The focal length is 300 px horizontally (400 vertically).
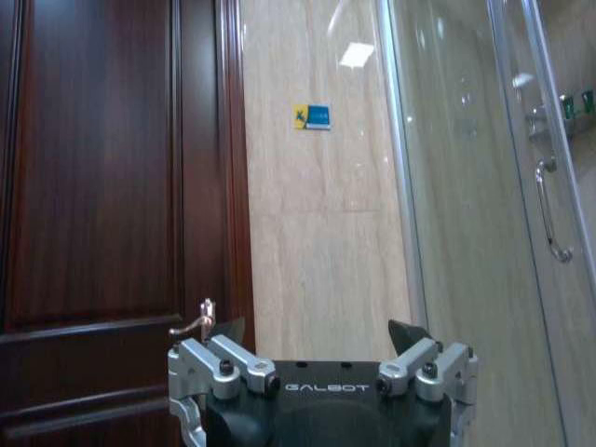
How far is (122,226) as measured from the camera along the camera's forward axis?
0.889 metres

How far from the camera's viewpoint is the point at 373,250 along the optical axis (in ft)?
3.224

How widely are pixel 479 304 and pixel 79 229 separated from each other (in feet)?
3.626

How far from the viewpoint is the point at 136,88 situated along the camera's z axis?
0.959m

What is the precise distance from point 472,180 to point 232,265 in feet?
2.211

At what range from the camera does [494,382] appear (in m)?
0.737

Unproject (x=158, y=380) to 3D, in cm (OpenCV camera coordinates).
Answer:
(-40.6, 32.7, 85.3)

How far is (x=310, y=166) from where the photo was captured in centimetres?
97.3

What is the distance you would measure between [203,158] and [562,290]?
3.131 feet

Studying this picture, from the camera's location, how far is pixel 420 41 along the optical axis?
105.0cm

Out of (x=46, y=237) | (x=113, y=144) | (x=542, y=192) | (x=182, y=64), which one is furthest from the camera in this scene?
(x=182, y=64)

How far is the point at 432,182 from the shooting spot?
0.973 metres

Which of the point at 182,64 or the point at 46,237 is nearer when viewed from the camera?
the point at 46,237

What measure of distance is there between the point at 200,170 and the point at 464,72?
809mm

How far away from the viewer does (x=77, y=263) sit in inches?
33.25

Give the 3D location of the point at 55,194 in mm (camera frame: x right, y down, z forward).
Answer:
(-700, -69, 854)

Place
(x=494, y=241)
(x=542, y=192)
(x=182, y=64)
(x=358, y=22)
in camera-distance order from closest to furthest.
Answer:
(x=542, y=192) → (x=494, y=241) → (x=182, y=64) → (x=358, y=22)

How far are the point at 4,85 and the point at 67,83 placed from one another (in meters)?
0.148

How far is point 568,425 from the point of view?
1.913ft

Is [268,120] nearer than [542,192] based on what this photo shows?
No

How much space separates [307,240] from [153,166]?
1.674ft

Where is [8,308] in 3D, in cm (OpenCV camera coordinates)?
(-76.5, 16.1, 78.7)

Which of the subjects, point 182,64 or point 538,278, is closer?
point 538,278
